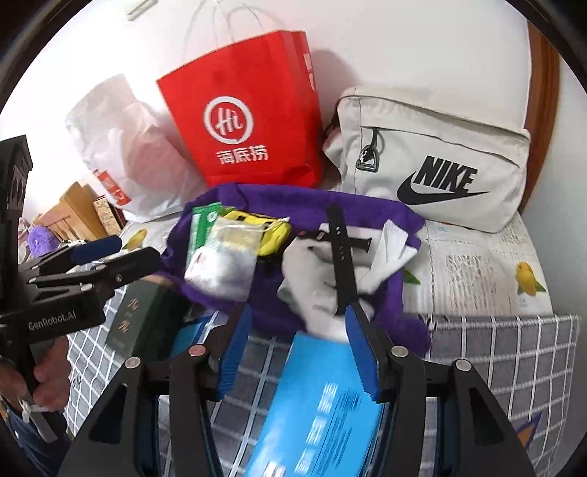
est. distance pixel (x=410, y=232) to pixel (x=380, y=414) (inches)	8.4
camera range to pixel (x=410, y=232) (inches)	10.4
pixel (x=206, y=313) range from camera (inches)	10.7
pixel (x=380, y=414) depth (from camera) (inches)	5.1
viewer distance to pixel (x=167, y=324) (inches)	9.5
